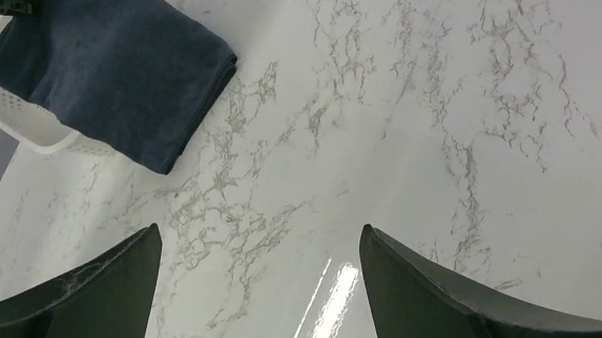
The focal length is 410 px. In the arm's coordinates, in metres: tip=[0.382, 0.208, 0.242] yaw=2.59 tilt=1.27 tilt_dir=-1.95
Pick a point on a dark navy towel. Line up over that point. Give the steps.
Dark navy towel: pixel (129, 71)
Going straight down, the gripper lands at: (393, 290)
Error right in the image ≈ -0.241 m
Error up in the image ≈ 0.241 m
Image right, in the arm's axes = (cos(yaw), sin(yaw)) = (cos(2.59), sin(2.59)) = (-0.852, 0.524)
Image up, in the arm's axes = (-sin(yaw), cos(yaw)) = (-0.524, -0.852)
Move = error right × image right + error up × image up = -0.241 × (-0.852, 0.524) + 0.241 × (-0.524, -0.852) = (0.079, -0.332) m
New position = tip + move = (0.382, 0.208) + (0.079, -0.332) = (0.461, -0.124) m
Length of the move = √(0.079² + (-0.332)²) = 0.341 m
Lined up before moving (within 0.02 m)? 0.341 ≥ 0.02, so no
